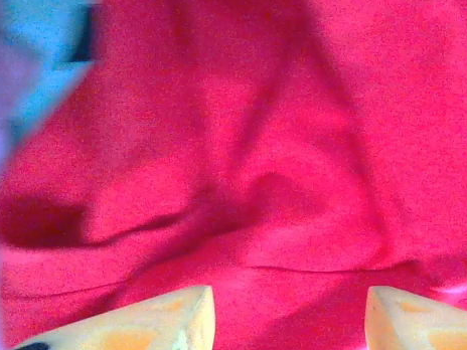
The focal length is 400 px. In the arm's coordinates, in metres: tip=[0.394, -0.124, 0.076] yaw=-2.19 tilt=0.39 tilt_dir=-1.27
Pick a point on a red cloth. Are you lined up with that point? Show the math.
Red cloth: at (330, 107)
Where the gripper would land: (260, 220)
Offset right in the image ≈ 0.027 m
Offset up in the image ≈ 0.039 m
Image right, in the arm's axes = (cos(yaw), sin(yaw)) = (cos(-2.19), sin(-2.19)) = (-0.580, -0.814)
Image up, in the arm's axes = (-sin(yaw), cos(yaw)) = (0.814, -0.580)
Move = offset right × image right + offset up × image up = 0.027 × (-0.580, -0.814) + 0.039 × (0.814, -0.580) = (0.016, -0.045) m
New position = tip + move = (0.394, -0.124) + (0.016, -0.045) = (0.410, -0.169) m
Distance to move = √(0.016² + (-0.045)²) = 0.048 m
Lined up (within 0.02 m)? 0.048 ≥ 0.02, so no
